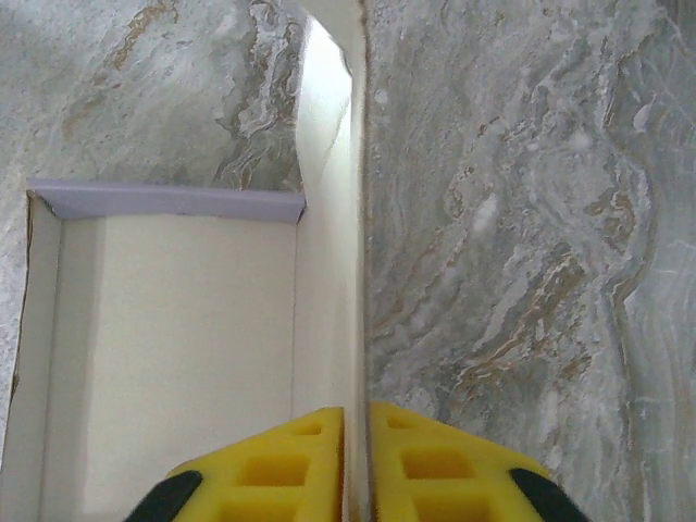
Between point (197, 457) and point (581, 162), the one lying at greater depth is point (581, 162).
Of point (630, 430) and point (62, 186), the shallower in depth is point (62, 186).
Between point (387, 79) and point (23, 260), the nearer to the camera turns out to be point (23, 260).
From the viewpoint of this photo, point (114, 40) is 26.5 cm away.
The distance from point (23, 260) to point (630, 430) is 43.8 cm.
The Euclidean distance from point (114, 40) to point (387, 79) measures 18.2 cm.
